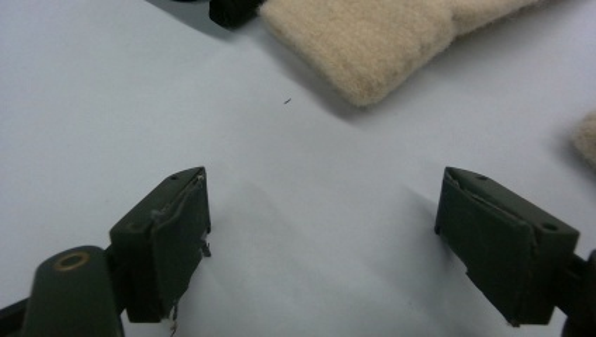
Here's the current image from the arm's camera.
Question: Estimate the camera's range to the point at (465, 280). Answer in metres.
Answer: 0.096 m

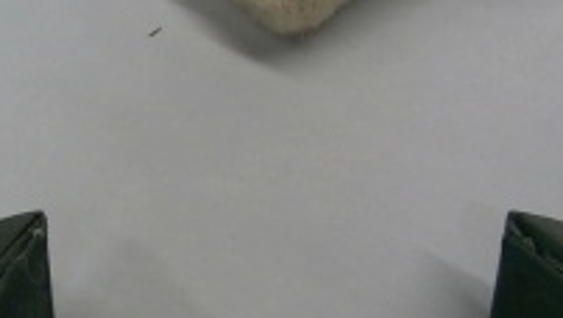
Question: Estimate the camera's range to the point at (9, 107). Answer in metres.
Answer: 0.126 m

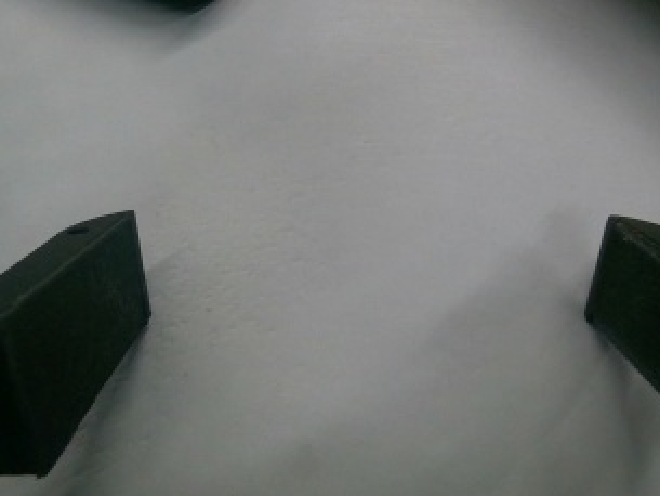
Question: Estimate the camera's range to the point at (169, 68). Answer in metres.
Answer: 0.125 m

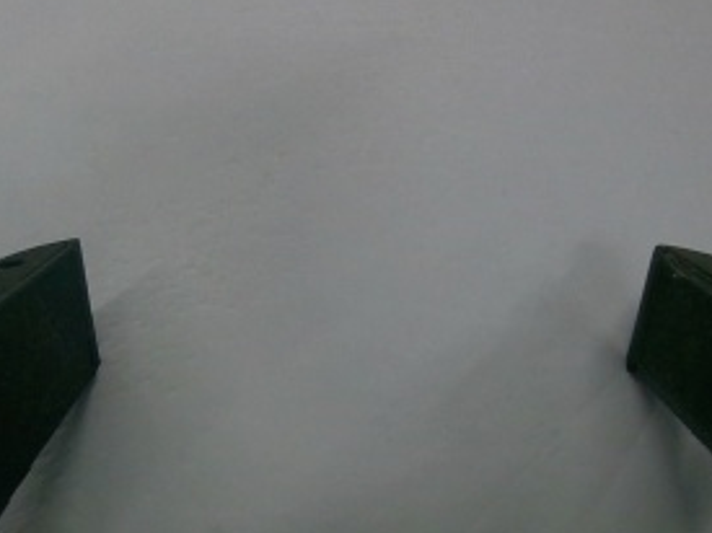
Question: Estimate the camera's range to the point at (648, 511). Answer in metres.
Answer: 0.090 m

